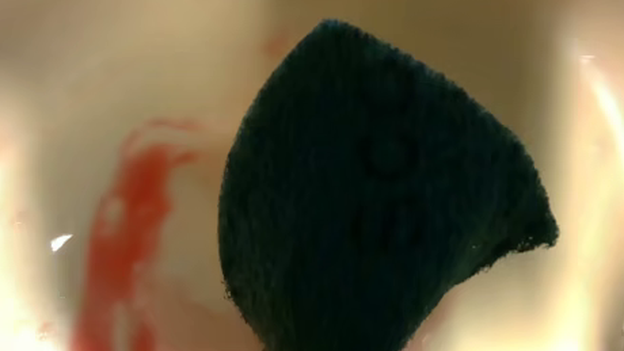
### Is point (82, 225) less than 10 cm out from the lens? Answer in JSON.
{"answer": true}

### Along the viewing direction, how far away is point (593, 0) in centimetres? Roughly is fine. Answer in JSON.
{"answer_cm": 10}

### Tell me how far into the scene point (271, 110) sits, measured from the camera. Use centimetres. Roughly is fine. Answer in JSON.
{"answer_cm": 7}

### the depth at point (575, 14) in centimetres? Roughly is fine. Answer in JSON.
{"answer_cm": 10}

